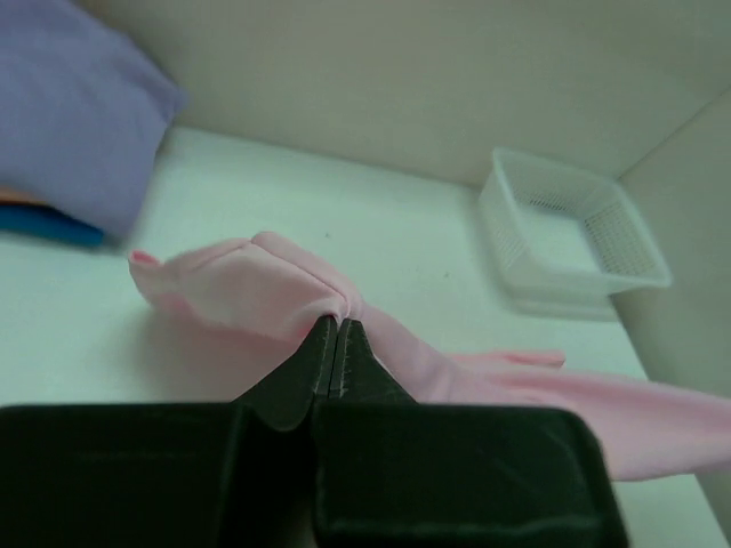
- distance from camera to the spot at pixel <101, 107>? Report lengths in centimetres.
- 49.8 cm.
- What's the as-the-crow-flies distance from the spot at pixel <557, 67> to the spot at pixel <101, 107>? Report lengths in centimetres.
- 63.3 cm.
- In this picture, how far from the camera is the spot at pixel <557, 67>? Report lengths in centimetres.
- 67.7 cm.
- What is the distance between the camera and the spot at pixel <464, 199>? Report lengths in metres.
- 0.847 m.
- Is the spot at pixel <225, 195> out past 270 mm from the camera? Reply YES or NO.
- YES.
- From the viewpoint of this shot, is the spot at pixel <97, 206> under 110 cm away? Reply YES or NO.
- YES.
